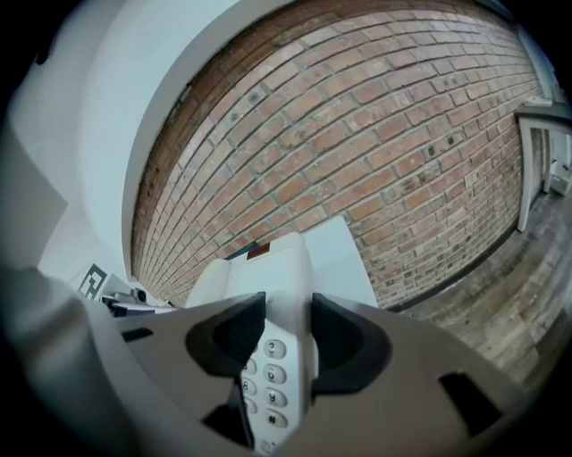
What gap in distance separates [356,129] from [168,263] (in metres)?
1.34

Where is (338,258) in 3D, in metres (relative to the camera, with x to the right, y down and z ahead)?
(0.118, 0.071, 0.299)

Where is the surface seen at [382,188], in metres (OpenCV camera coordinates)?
(0.296, -0.122, 0.364)

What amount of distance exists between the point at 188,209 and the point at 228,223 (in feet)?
0.74

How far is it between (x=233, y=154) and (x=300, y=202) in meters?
0.27

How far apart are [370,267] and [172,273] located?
1.36m

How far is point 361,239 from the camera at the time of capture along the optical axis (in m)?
0.45

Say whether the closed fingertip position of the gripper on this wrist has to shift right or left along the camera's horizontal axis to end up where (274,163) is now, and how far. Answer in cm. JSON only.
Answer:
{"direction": "left", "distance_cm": 3.2}

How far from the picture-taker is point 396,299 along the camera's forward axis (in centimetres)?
55.7

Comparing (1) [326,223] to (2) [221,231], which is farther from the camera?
(2) [221,231]

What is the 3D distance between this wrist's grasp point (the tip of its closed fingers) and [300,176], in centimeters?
36.2

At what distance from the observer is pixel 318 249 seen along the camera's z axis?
370 mm

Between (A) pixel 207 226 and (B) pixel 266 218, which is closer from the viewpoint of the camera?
(B) pixel 266 218

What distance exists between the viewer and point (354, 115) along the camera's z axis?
11.38 inches

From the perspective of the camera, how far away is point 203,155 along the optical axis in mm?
416

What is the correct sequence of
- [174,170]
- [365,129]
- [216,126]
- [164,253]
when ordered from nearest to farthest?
1. [365,129]
2. [216,126]
3. [174,170]
4. [164,253]

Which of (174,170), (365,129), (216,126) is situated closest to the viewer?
(365,129)

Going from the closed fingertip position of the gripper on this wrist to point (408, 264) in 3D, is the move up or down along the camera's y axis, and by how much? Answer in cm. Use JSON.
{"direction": "down", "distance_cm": 10.7}

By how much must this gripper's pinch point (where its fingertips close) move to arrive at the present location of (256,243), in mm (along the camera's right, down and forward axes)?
(-110, 5, 387)

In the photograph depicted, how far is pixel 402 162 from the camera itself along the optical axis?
0.31 meters

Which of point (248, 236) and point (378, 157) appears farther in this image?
point (248, 236)

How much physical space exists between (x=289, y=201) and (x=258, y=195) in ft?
0.35

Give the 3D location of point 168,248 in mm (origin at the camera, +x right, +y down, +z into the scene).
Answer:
(-795, 140, 729)

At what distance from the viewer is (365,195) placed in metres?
0.39

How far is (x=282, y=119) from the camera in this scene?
32.8 centimetres

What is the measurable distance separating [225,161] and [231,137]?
8.4cm

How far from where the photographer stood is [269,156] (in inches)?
15.18
